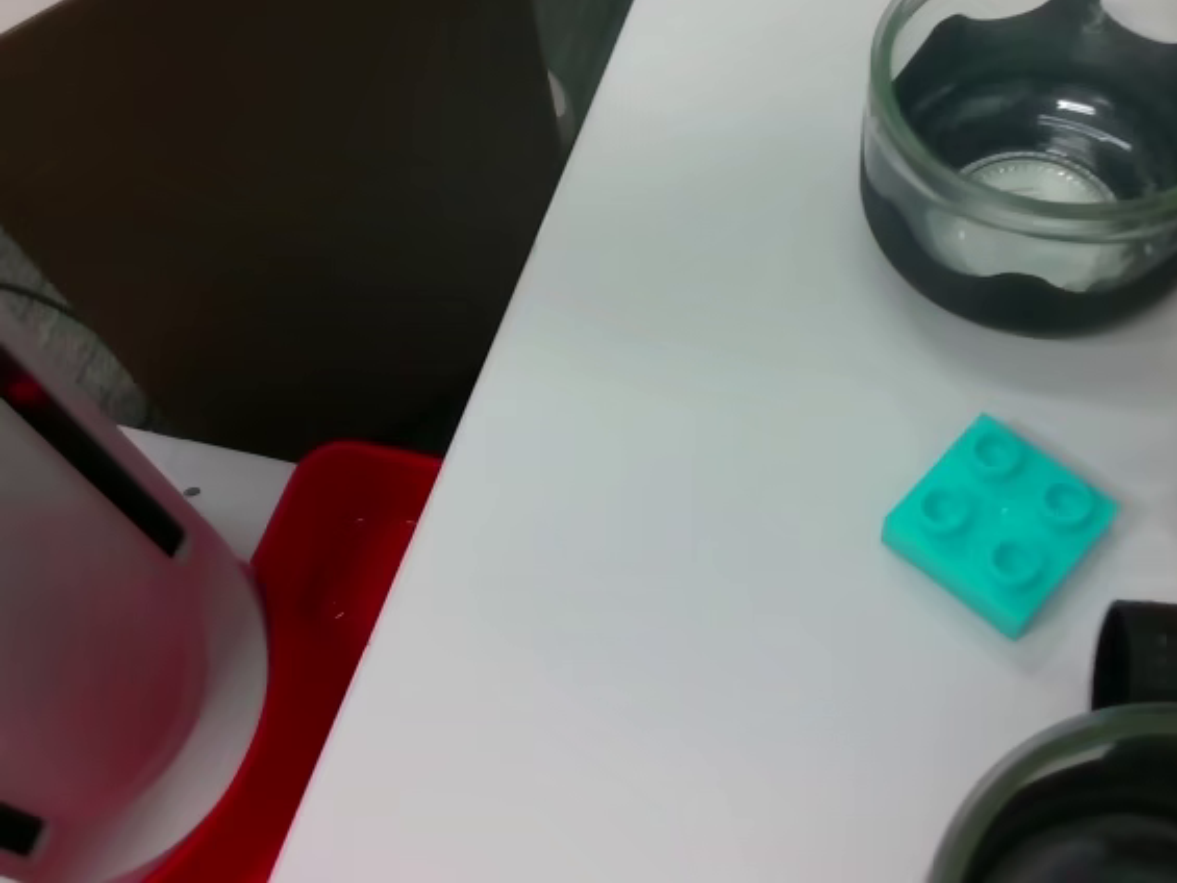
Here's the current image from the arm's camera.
1. Give me the depth of the dark panel at (294, 157). (Unit: mm) Roughly is fine. Write numbers in words.
Eight hundred thirty-two millimetres
2. Give me the depth of the teal block at (1000, 519). (Unit: mm) Roughly is fine. Write numbers in words.
Two hundred thirty-three millimetres
3. Set the gripper width for the teal block at (1000, 519): how wide is it in mm? Roughly is fine. Write numbers in words.
Thirty millimetres
